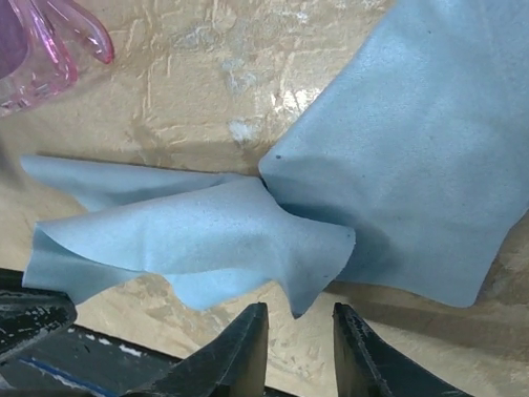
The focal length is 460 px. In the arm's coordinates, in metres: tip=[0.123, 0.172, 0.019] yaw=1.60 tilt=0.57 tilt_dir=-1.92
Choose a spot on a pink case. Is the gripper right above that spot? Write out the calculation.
Pink case: pixel (11, 49)
Spot straight below the gripper: (321, 308)
Error right in the picture ≈ -0.087 m
Error up in the picture ≈ 0.082 m
Picture right, in the arm's axes = (cos(yaw), sin(yaw)) = (cos(1.60), sin(1.60)) = (-0.029, 1.000)
Picture up, in the arm's axes = (-sin(yaw), cos(yaw)) = (-1.000, -0.029)
Move = error right × picture right + error up × picture up = -0.087 × (-0.029, 1.000) + 0.082 × (-1.000, -0.029) = (-0.079, -0.089) m
Goal = tip + move = (0.123, 0.172) + (-0.079, -0.089) = (0.044, 0.083) m
Length of the move = √((-0.079)² + (-0.089)²) = 0.119 m
Lined up (within 0.02 m)? 0.119 ≥ 0.02, so no
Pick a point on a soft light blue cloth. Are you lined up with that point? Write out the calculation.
Soft light blue cloth: pixel (489, 89)
Spot straight below the gripper: (321, 308)
Error right in the picture ≈ 0.041 m
Error up in the picture ≈ 0.085 m
Picture right, in the arm's axes = (cos(yaw), sin(yaw)) = (cos(1.60), sin(1.60)) = (-0.029, 1.000)
Picture up, in the arm's axes = (-sin(yaw), cos(yaw)) = (-1.000, -0.029)
Move = error right × picture right + error up × picture up = 0.041 × (-0.029, 1.000) + 0.085 × (-1.000, -0.029) = (-0.086, 0.039) m
Goal = tip + move = (0.123, 0.172) + (-0.086, 0.039) = (0.037, 0.211) m
Length of the move = √((-0.086)² + 0.039²) = 0.094 m
Lined up (within 0.02 m)? 0.094 ≥ 0.02, so no
